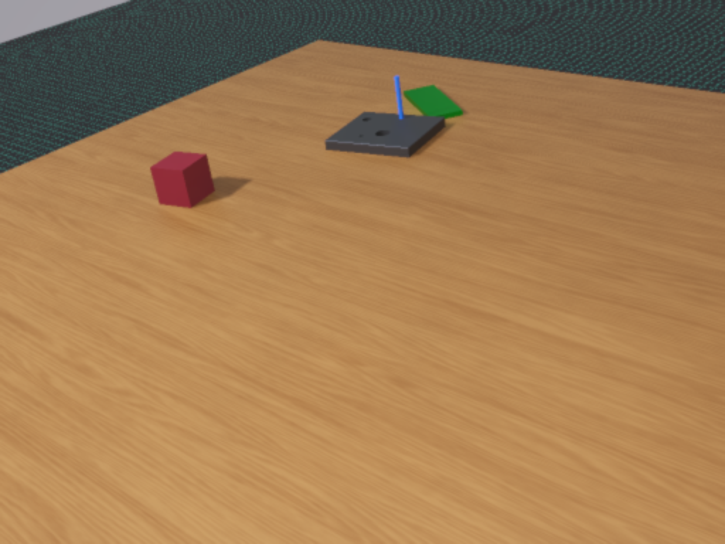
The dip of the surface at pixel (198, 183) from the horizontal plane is 90°.
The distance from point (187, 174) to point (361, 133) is 18 centimeters.
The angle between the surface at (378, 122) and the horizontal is 0°.
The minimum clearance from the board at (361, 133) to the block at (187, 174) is 12 centimeters.
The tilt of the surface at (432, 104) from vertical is 90°.
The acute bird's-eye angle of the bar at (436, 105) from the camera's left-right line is 75°.
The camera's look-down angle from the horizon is 29°.
